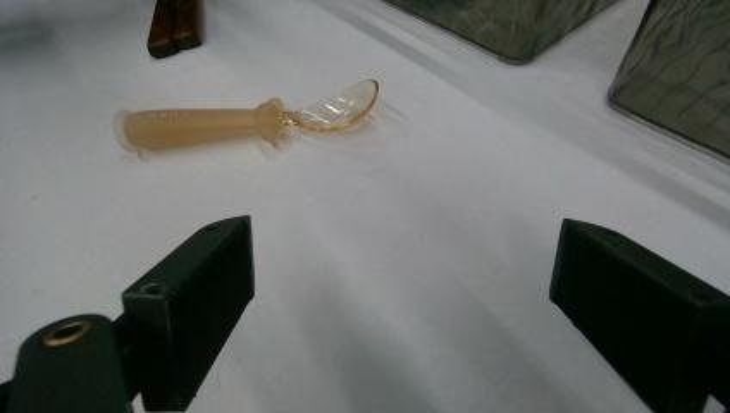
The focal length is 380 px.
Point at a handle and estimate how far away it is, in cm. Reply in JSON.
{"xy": [173, 128], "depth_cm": 18.1}
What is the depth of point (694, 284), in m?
0.063
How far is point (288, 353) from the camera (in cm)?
12.5
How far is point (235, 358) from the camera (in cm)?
12.6
